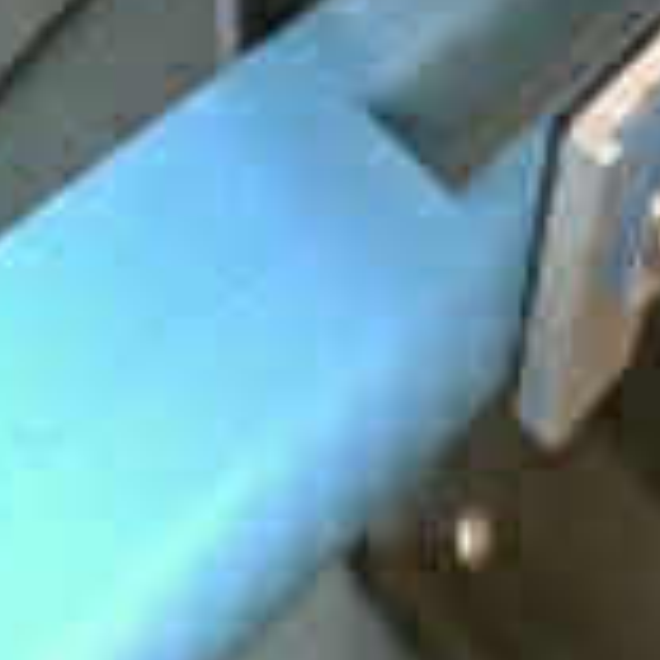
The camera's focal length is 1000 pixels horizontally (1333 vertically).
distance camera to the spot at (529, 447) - 0.312 m.
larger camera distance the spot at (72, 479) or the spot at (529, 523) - The spot at (529, 523).
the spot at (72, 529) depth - 0.111 m.
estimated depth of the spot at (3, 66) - 0.395 m.
